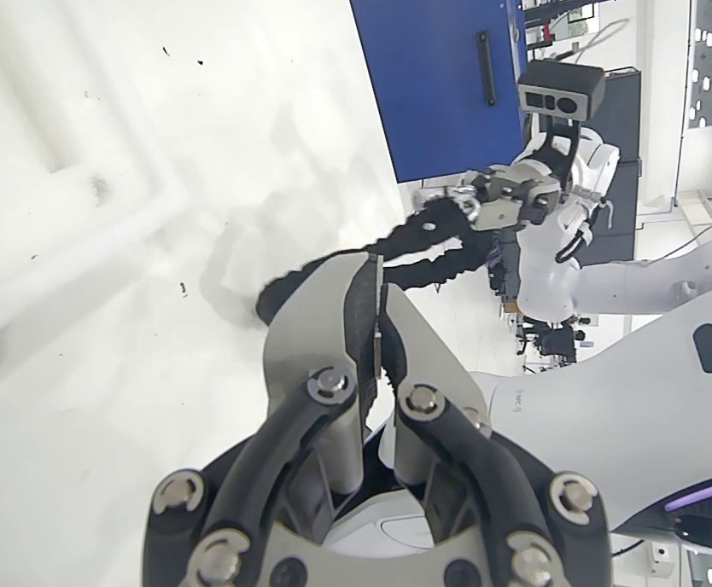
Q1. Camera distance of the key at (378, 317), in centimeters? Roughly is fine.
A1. 12 cm.

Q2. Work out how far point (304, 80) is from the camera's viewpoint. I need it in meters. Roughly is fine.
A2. 0.50 m.

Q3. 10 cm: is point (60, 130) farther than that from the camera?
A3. Yep.

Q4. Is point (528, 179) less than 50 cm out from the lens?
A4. Yep.

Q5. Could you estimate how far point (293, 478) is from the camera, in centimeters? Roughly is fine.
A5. 8 cm.

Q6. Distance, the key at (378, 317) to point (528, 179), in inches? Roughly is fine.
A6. 12 in.

